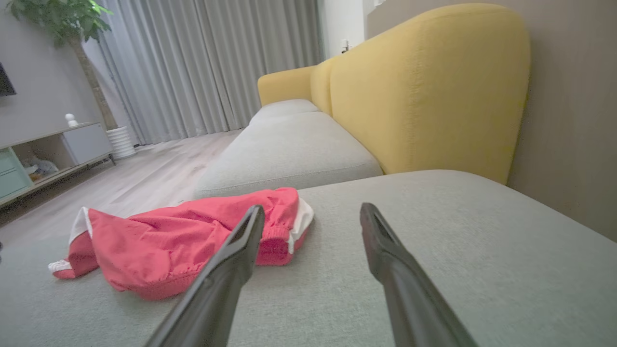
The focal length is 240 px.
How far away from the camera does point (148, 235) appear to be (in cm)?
30.7

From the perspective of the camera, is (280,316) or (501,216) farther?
(501,216)

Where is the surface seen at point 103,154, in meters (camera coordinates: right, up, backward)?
(-2.146, 0.400, -2.422)

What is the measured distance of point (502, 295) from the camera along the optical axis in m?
0.205

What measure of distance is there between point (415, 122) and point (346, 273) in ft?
1.480

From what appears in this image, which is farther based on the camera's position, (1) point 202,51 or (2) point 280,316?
(1) point 202,51

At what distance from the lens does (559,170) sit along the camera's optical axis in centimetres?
50.3

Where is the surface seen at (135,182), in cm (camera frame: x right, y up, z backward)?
(-142.1, 8.4, -192.4)

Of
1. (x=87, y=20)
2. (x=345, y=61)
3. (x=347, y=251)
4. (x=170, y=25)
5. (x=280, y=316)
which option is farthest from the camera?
(x=170, y=25)

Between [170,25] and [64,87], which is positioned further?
[170,25]

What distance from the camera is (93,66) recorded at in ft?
9.087

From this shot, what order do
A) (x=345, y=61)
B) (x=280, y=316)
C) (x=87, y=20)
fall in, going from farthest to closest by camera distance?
(x=87, y=20) > (x=345, y=61) > (x=280, y=316)

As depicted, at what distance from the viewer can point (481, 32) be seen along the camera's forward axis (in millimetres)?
473

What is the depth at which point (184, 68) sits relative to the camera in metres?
3.192

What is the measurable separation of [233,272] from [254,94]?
3703 millimetres

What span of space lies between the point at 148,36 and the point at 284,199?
395.9 cm

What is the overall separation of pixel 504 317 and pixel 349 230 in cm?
17.1

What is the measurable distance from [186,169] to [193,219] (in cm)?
196.6

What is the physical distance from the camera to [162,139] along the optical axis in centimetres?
351.4

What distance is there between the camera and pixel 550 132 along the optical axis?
20.04 inches

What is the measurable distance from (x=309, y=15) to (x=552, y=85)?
3374mm

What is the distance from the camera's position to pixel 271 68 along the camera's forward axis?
3286 mm

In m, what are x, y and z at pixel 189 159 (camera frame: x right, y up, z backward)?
(-1.179, 0.330, -2.341)
